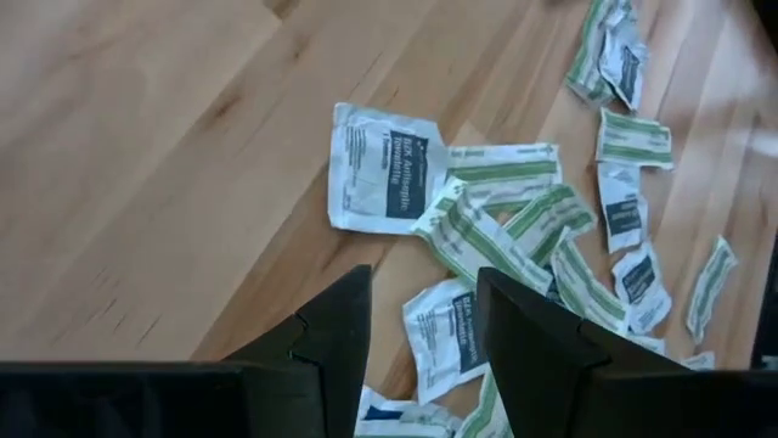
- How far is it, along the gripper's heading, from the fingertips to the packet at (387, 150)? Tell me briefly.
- Around 7.2cm forward.
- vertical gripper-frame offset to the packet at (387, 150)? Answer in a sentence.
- You need 2.7cm up.
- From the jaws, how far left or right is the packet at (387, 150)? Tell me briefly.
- Best guess: 1.2cm left.
